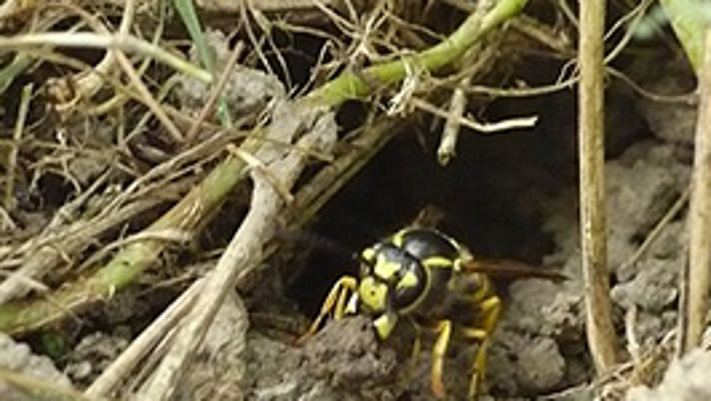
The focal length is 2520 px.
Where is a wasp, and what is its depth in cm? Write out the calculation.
Location: (426, 298)
Endpoints: (335, 282), (498, 316)
Size in the image = sqrt((498 - 335)**2 + (316 - 282)**2) = 167 px
Actual size ~ 1.4 cm
Distance = focal length * actual size / size in the image = 2520 * 1.4 / 167 = 21.1 cm
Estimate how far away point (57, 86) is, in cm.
19.2
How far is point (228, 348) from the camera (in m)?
0.190
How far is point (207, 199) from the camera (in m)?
0.194
